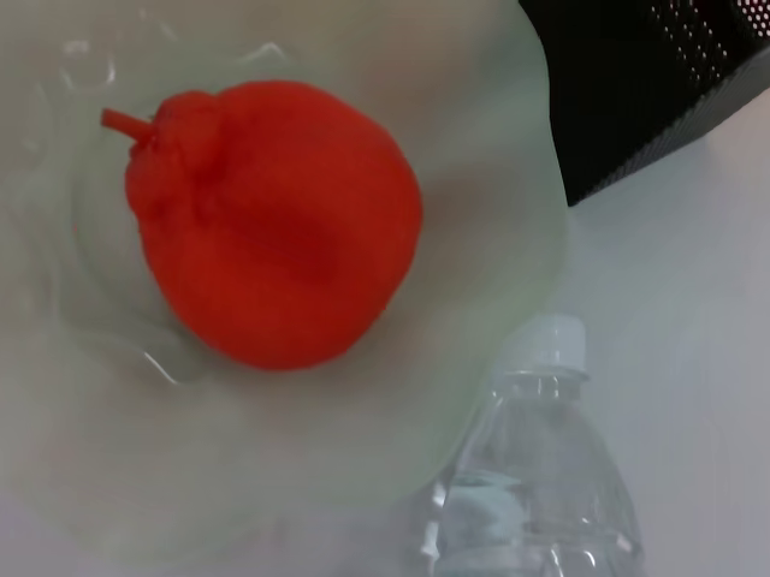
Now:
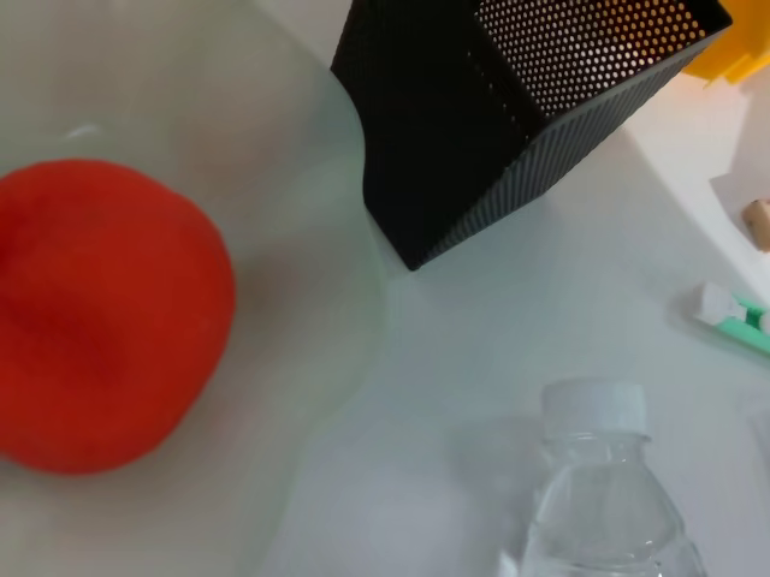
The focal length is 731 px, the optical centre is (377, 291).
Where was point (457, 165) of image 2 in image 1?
[644, 95]
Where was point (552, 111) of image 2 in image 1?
[762, 37]
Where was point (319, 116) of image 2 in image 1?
[502, 45]
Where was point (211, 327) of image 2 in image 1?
[403, 240]
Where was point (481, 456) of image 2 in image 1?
[632, 389]
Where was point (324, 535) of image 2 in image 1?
[479, 449]
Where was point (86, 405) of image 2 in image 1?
[293, 303]
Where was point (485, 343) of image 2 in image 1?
[640, 281]
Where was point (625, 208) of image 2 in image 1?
out of view
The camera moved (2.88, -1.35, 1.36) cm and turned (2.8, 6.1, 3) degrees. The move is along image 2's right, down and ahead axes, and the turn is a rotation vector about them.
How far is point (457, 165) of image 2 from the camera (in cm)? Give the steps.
In image 1: (644, 95)
Lens distortion: small
With the camera's turn undone = (644, 95) rotated by (-2.8, -6.1, -3) degrees = (547, 127)
Parallax in x = 547 - 457 = 90 px
Pixels from centre = 547 - 377 = 170 px
Depth = (focal length · move right - pixels from centre · move ahead) / parallax = (731 · 2.88 - 170 · 1.36) / 90 = (2105.28 - 231.2) / 90 = 1874.08 / 90 = 20.8 cm
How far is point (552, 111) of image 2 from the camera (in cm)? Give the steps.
In image 1: (762, 37)
Lens distortion: small
With the camera's turn undone = (762, 37) rotated by (-2.8, -6.1, -3) degrees = (651, 71)
Parallax in x = 651 - 552 = 99 px
Pixels from centre = 651 - 377 = 274 px
Depth = (focal length · move right - pixels from centre · move ahead) / parallax = (731 · 2.88 - 274 · 1.36) / 99 = (2105.28 - 372.64) / 99 = 1732.64 / 99 = 17.5 cm
